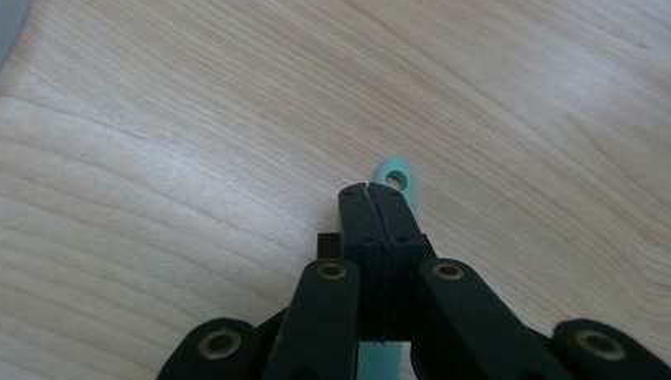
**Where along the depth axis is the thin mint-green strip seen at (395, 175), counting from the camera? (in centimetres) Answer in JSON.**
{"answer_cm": 12.7}

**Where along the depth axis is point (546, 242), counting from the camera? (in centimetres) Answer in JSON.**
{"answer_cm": 12.8}

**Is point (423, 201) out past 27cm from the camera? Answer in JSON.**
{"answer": false}

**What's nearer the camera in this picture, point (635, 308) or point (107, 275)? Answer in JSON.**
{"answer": "point (107, 275)"}

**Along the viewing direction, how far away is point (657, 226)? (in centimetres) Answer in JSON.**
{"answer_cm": 13.7}

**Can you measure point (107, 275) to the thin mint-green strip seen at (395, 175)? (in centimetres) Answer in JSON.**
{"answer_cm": 9.5}

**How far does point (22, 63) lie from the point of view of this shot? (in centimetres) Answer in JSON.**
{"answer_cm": 11.7}

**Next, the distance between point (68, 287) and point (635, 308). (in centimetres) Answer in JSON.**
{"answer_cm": 18.6}

